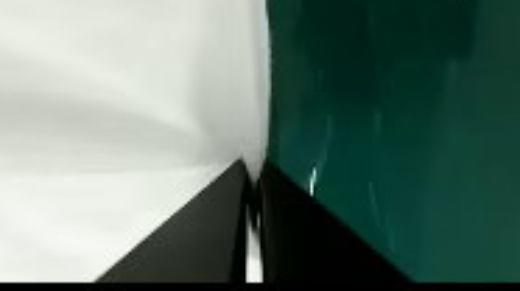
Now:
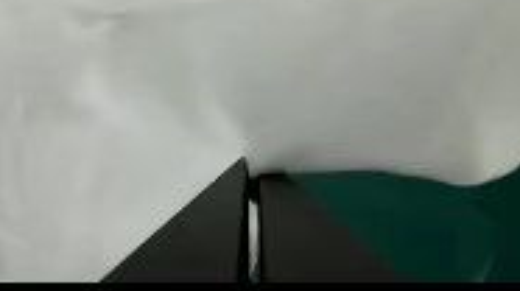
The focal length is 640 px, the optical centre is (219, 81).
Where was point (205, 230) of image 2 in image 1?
on the gripper
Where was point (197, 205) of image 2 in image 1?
on the gripper
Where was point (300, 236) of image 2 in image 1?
on the gripper
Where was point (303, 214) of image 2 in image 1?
on the gripper
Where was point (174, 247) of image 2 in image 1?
on the gripper
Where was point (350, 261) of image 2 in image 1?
on the gripper
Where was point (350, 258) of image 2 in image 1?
on the gripper
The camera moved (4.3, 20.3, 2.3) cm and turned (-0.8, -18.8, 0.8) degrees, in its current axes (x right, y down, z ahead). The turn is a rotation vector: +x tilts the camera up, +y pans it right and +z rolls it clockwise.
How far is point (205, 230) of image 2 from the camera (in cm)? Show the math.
Match in image 1: it moves with the camera, so can't triangulate
Depth ≈ 12.3 cm
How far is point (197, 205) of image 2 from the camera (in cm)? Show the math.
Match in image 1: it moves with the camera, so can't triangulate
Depth ≈ 13.6 cm
